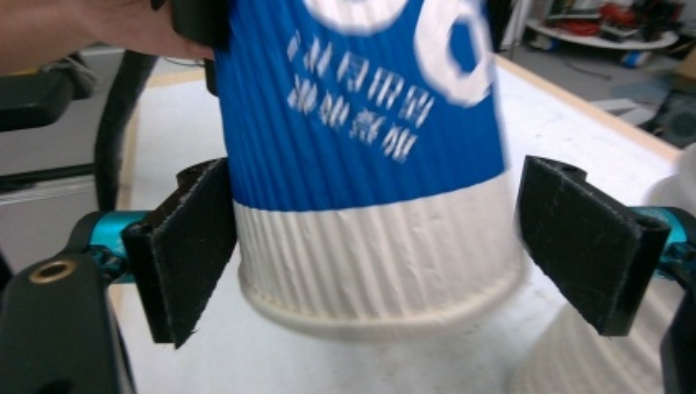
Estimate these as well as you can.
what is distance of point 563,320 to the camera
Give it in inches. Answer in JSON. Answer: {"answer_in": 5.8}
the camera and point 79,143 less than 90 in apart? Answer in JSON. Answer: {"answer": true}
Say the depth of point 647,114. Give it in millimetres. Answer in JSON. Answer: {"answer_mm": 1532}
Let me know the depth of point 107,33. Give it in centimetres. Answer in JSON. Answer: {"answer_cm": 17.6}
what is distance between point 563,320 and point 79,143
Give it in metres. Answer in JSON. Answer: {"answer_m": 1.994}
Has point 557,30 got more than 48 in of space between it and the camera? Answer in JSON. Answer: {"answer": true}
